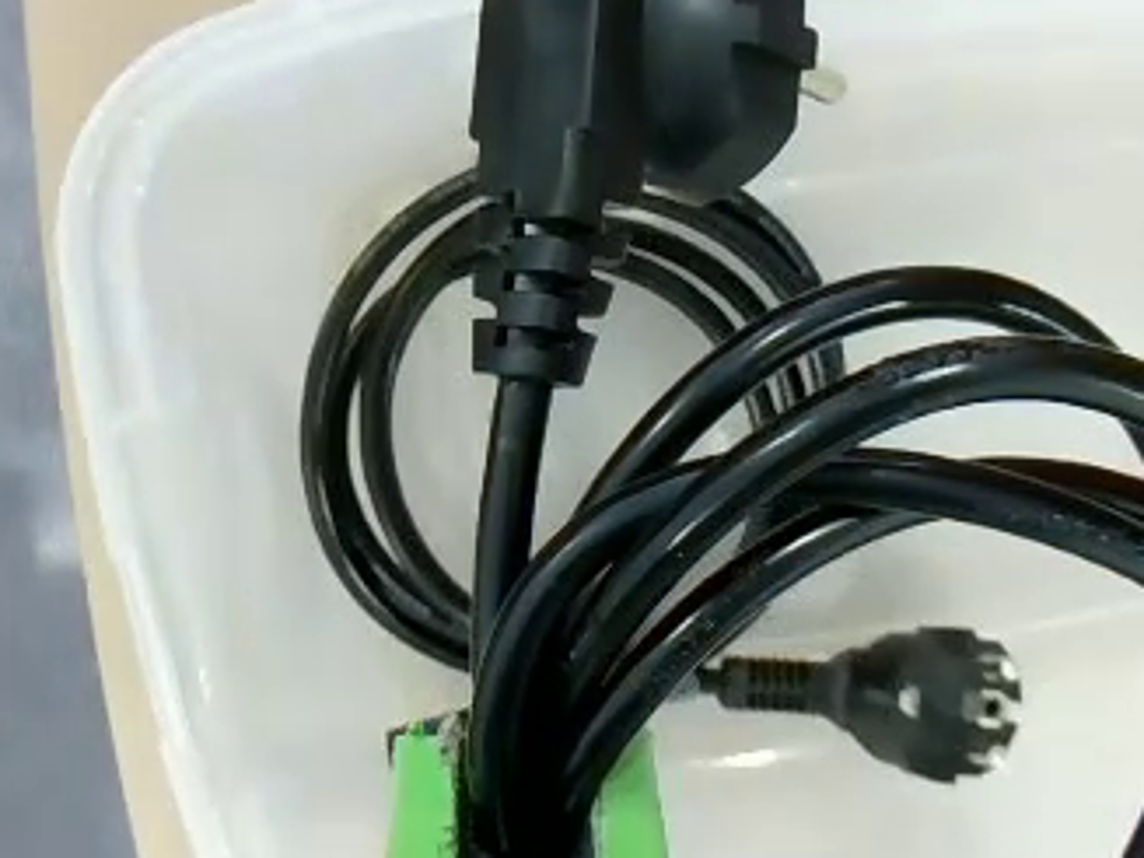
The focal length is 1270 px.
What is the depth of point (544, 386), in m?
0.14
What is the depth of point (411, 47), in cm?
20.8
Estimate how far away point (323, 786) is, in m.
0.34
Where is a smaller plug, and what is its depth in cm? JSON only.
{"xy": [928, 702], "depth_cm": 27.0}
